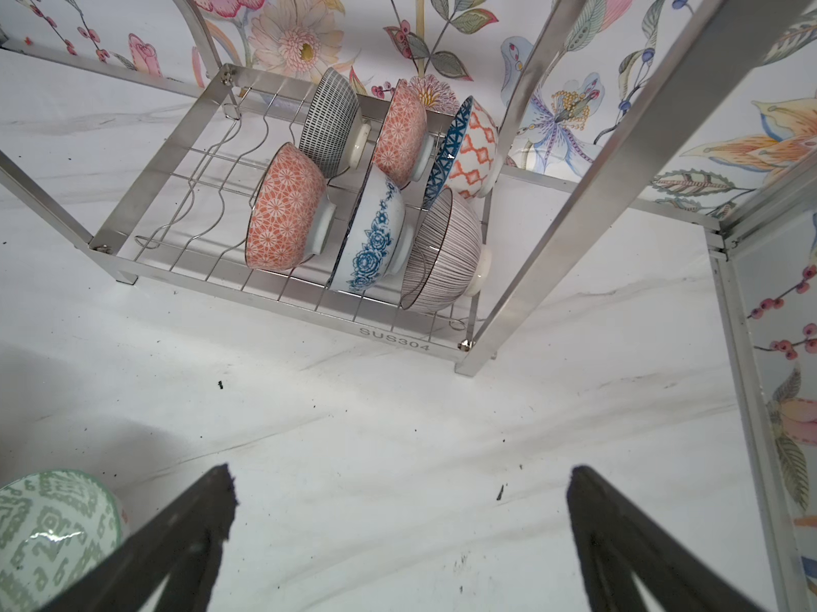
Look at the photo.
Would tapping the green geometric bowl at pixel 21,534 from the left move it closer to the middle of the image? Yes
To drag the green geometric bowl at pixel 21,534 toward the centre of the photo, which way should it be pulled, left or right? Right
